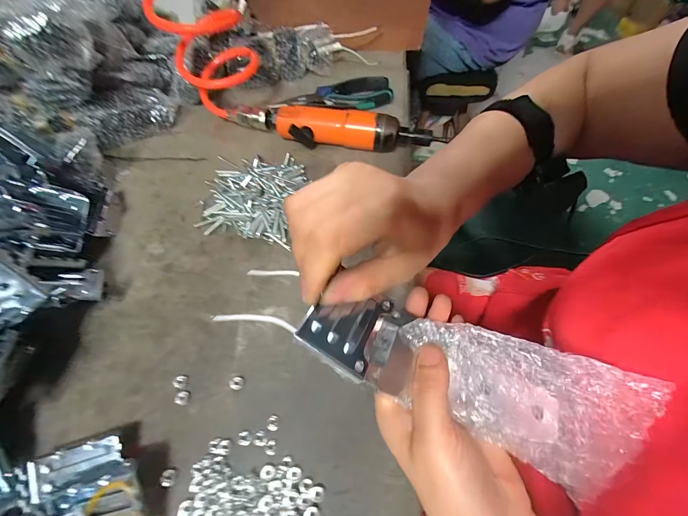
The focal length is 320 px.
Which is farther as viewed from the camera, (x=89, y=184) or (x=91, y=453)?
(x=89, y=184)

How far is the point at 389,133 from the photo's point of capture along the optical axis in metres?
0.351

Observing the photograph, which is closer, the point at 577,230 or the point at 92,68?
the point at 92,68

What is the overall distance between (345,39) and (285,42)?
9.2 centimetres

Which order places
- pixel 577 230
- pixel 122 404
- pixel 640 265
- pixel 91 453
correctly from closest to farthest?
pixel 640 265 < pixel 91 453 < pixel 122 404 < pixel 577 230

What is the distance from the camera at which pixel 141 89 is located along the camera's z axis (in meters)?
0.373

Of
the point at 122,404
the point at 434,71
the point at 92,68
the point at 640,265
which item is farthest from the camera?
the point at 434,71

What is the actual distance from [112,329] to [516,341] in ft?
1.049

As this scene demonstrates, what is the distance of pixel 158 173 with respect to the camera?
36.3cm

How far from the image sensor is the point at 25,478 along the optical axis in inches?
8.16

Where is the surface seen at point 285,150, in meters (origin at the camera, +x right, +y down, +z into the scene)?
(-0.070, -0.129, 0.377)

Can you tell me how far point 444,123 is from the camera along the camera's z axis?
46.61 inches

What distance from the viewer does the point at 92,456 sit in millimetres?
218

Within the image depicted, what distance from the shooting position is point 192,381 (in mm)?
252

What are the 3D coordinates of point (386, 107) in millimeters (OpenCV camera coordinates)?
(55, -197, 412)

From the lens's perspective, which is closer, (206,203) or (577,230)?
(206,203)

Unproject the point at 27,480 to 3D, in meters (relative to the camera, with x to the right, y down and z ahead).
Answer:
(-0.208, 0.146, 0.207)

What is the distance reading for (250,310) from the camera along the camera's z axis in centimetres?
28.2

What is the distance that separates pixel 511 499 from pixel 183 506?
20.5 cm

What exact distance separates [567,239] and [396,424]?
1.549m

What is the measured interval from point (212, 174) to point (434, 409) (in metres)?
0.321

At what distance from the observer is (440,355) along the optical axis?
0.198 metres

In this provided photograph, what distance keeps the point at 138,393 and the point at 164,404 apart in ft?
0.078
